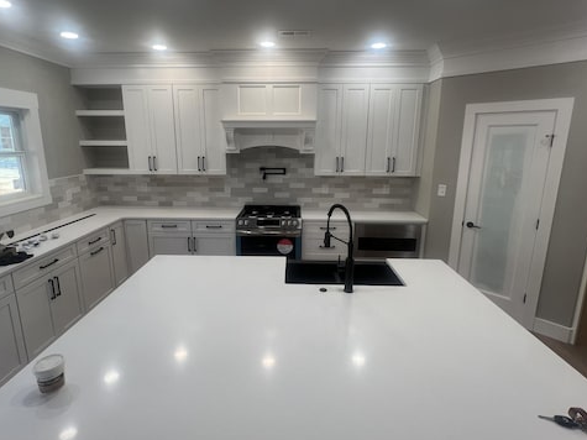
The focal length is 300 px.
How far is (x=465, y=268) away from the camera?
320cm

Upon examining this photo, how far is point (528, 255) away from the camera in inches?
110

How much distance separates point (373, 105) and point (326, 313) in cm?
268

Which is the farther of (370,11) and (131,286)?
(370,11)

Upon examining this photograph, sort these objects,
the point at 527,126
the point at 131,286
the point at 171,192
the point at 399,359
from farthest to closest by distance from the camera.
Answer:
the point at 171,192, the point at 527,126, the point at 131,286, the point at 399,359

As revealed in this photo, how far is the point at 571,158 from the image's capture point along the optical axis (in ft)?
8.16

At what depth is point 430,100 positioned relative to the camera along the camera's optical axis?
3.29 meters

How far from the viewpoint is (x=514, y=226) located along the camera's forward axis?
2.87 meters

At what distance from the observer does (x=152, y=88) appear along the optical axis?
3323 mm

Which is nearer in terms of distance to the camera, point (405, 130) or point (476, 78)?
point (476, 78)

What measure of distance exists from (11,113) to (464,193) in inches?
173

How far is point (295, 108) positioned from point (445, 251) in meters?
2.23

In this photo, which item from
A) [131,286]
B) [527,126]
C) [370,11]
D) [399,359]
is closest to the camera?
[399,359]

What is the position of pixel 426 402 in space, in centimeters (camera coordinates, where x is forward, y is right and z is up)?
(100, 42, -57)

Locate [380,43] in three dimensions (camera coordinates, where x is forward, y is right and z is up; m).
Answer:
(2.89, 0.83, 1.72)

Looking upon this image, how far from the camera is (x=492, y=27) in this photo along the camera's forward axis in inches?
94.4

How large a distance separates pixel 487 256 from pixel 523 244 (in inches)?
13.2

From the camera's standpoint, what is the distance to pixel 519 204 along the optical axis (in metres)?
2.80

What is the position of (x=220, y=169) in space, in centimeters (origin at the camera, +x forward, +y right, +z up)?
(356, -87, 61)

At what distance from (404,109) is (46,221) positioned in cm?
398

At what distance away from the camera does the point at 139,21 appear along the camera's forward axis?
2.26 m

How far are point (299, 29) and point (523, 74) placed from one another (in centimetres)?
193
